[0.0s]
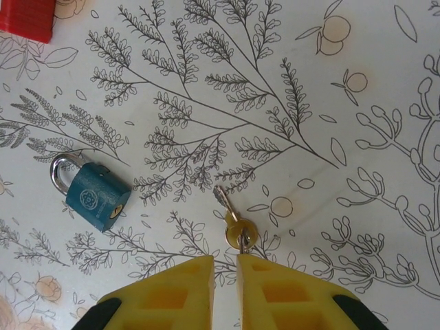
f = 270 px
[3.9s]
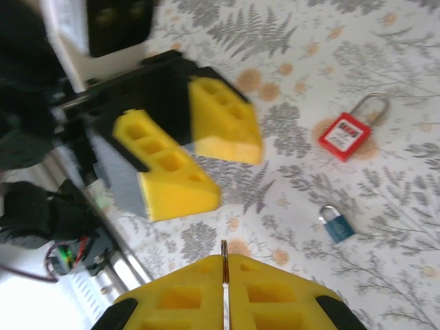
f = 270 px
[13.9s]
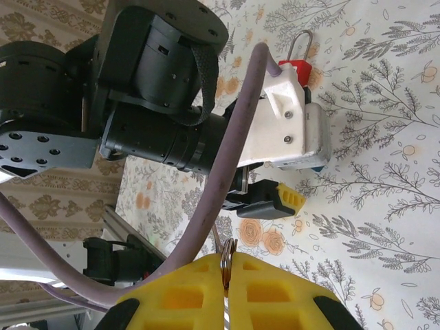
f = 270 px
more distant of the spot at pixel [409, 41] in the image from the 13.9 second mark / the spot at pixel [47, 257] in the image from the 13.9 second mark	The spot at pixel [409, 41] in the image from the 13.9 second mark.
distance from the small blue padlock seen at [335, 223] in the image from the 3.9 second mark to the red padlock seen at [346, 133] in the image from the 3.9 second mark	10.1 centimetres.
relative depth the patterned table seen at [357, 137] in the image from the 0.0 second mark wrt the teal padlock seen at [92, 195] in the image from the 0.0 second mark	-2.4 centimetres.
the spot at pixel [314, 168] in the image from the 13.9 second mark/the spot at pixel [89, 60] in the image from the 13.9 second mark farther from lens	The spot at pixel [314, 168] in the image from the 13.9 second mark.
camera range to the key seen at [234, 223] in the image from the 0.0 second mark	11.6 centimetres.
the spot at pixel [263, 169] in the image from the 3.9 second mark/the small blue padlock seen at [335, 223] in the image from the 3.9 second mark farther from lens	The spot at pixel [263, 169] in the image from the 3.9 second mark.
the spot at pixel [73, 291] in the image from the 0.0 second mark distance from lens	15.1 centimetres.
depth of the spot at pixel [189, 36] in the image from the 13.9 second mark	14.9 centimetres.
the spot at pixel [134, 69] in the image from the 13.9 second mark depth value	16.6 centimetres.
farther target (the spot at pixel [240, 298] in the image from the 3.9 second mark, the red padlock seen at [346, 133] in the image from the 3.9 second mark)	The red padlock seen at [346, 133] in the image from the 3.9 second mark.
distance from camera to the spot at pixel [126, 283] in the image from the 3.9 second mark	41.3 centimetres.
